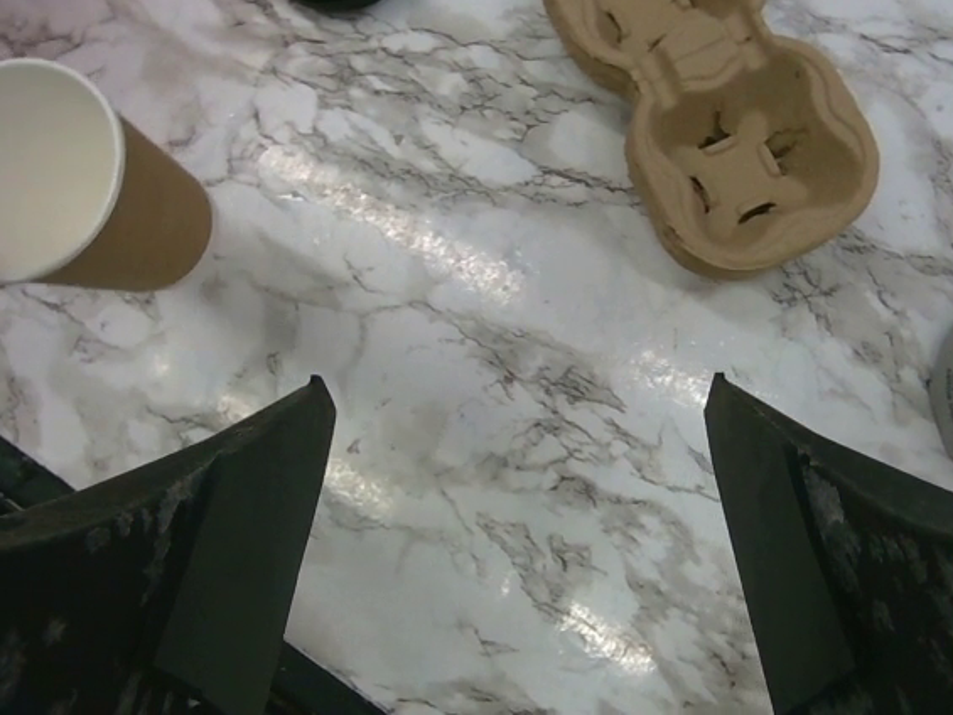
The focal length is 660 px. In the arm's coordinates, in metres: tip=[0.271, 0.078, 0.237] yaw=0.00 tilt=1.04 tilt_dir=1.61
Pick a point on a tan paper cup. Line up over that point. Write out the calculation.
Tan paper cup: at (98, 209)
Where the gripper would land: (557, 416)
Error right in the image ≈ -0.166 m
Error up in the image ≈ 0.076 m
Image right, in the arm's axes = (cos(yaw), sin(yaw)) = (cos(0.00), sin(0.00)) = (1.000, 0.000)
Image up, in the arm's axes = (-sin(yaw), cos(yaw)) = (0.000, 1.000)
Move = error right * image right + error up * image up = -0.166 * (1.000, 0.000) + 0.076 * (0.000, 1.000) = (-0.166, 0.076) m
Goal = tip + move = (0.271, 0.078) + (-0.166, 0.076) = (0.105, 0.154) m
Distance to move = sqrt((-0.166)^2 + 0.076^2) = 0.183 m
Lined up before the move (within 0.02 m)? 0.183 >= 0.02, so no
